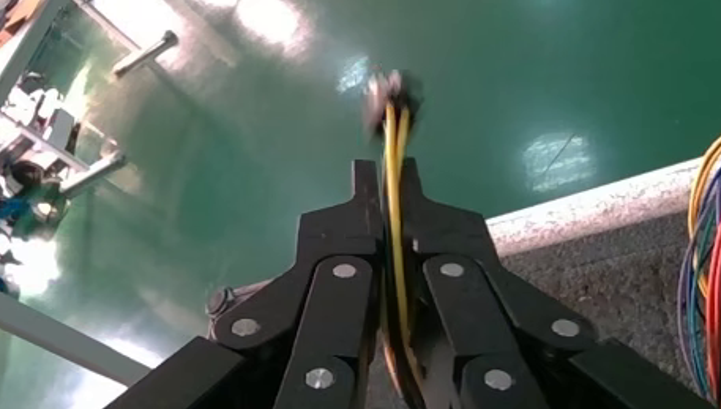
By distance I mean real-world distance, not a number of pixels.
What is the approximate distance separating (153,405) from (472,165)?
198.5 cm

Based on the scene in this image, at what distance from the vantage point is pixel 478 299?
0.12 meters

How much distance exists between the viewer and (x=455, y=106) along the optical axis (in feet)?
7.20

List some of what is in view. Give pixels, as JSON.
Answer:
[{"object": "yellow wire", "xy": [396, 188]}]

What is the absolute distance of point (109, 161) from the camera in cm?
369.5

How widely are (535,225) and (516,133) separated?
1580mm

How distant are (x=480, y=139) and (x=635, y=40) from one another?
0.50 metres

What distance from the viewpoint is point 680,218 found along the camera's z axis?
40.7 centimetres

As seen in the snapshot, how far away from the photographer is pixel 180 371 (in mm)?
96

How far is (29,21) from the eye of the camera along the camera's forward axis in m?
3.39

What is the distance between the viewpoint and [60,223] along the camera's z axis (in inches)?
148.51

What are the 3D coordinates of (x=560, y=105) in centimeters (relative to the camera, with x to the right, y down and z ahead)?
(55.4, -27.6, 190.4)

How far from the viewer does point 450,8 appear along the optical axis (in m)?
2.44

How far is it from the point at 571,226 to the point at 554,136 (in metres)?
1.50

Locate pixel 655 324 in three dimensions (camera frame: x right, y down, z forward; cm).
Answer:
(18.1, 7.3, 42.7)

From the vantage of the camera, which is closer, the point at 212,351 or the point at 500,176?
the point at 212,351
